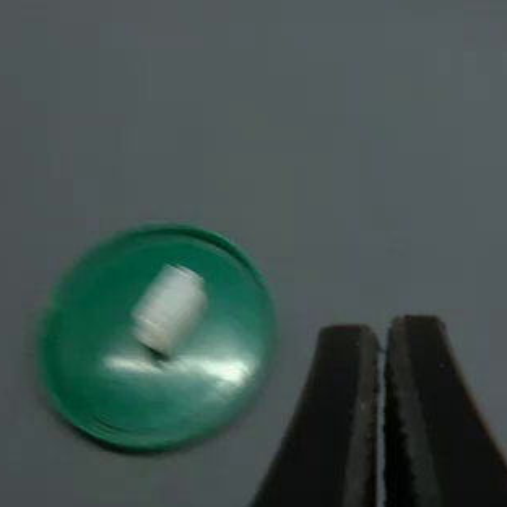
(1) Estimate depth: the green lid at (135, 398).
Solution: 356mm
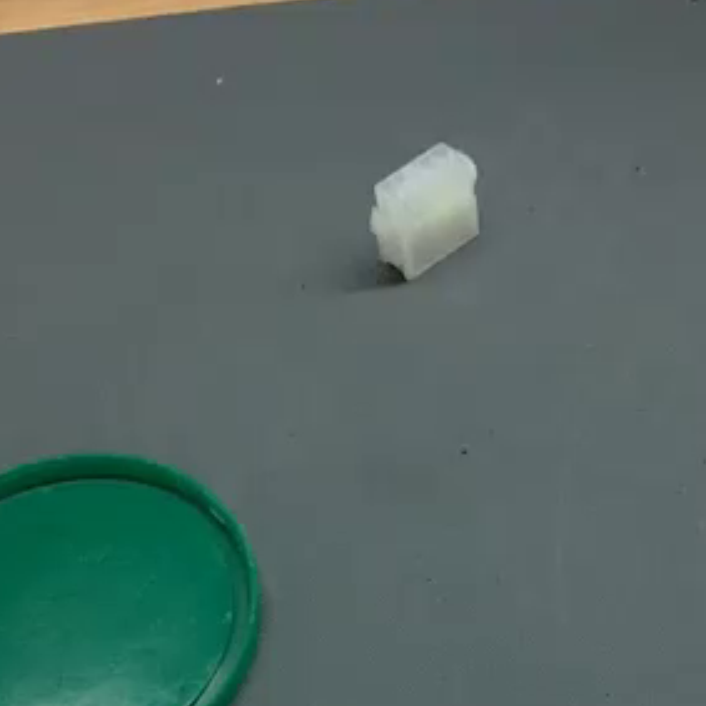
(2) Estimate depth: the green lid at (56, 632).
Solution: 326mm
